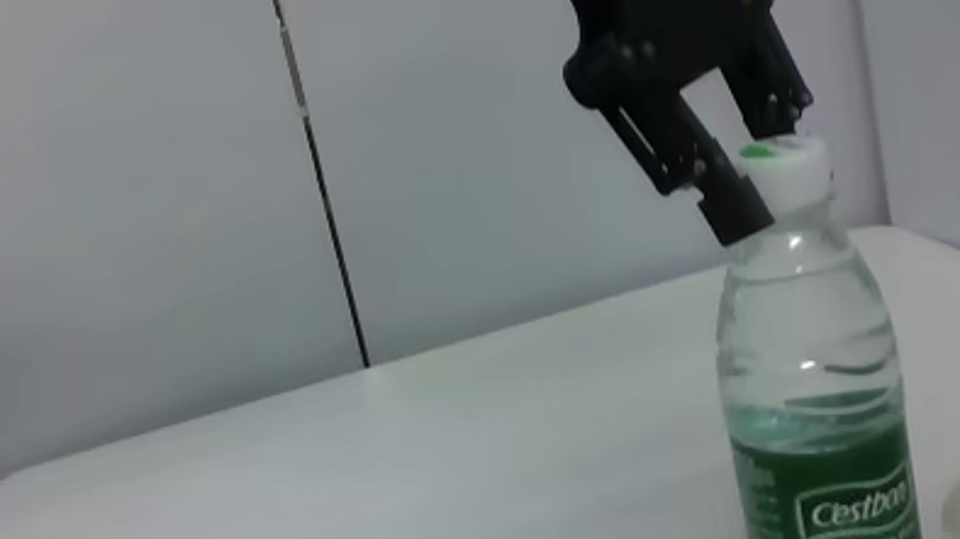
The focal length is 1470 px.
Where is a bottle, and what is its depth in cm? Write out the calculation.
Position in the image: (822, 437)
Endpoints: (725, 416), (903, 385)
Size in the image = √((903 − 725)² + (416 − 385)²) = 181 px
Actual size ≈ 5.9 cm
Depth = focal length × actual size ÷ size in the image = 1470 × 5.9 ÷ 181 = 47.9 cm
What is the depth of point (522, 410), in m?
0.797
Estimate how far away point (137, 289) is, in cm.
89.0
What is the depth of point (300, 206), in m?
0.902
